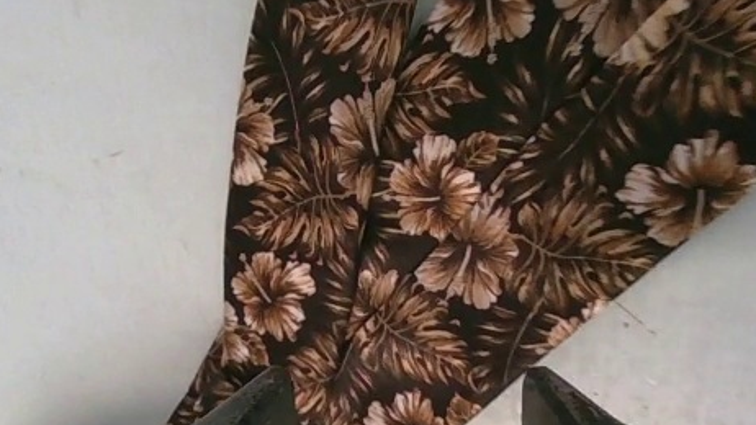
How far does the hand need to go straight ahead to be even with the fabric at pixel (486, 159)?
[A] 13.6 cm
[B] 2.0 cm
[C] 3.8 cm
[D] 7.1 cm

[C] 3.8 cm

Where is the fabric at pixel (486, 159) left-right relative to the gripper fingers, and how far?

1.7 cm right.

